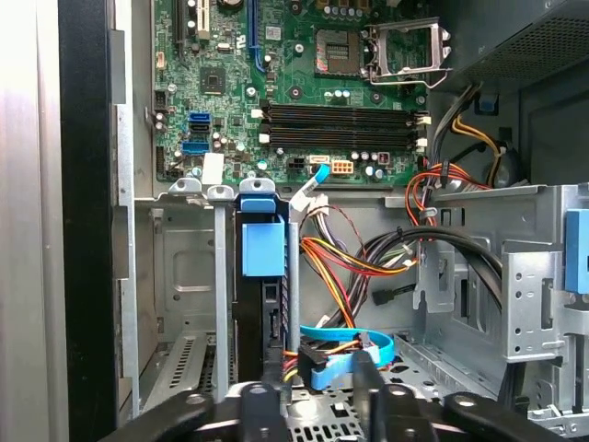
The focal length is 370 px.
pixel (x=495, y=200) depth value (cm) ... 25.0
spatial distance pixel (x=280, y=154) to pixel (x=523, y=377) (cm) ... 23.1
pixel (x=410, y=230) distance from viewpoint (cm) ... 29.2
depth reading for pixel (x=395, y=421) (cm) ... 9.1
